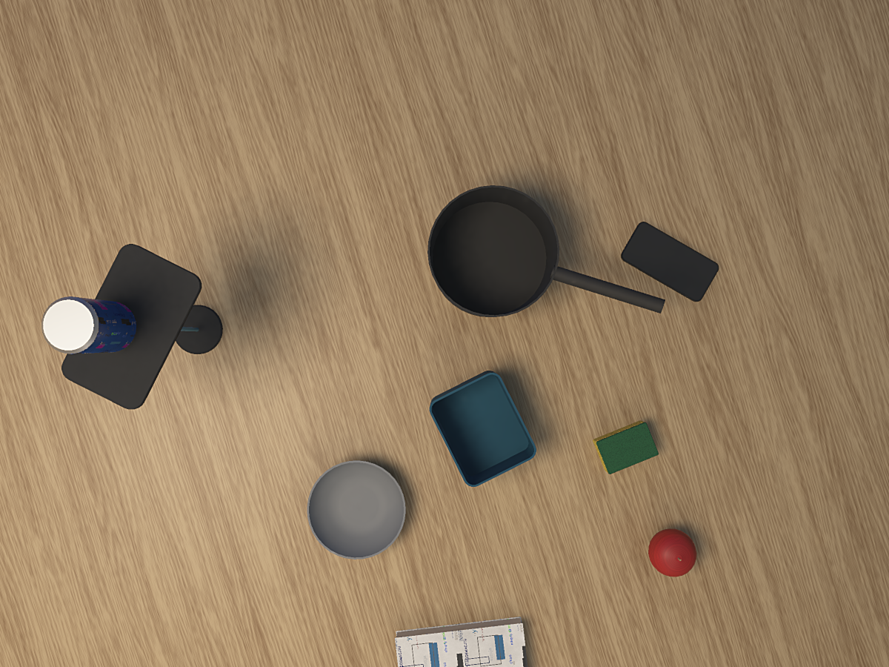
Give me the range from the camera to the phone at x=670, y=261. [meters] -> 1.33
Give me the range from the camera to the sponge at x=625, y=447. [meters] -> 1.30
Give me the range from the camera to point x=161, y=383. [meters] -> 1.33
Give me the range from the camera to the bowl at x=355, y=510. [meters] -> 1.33
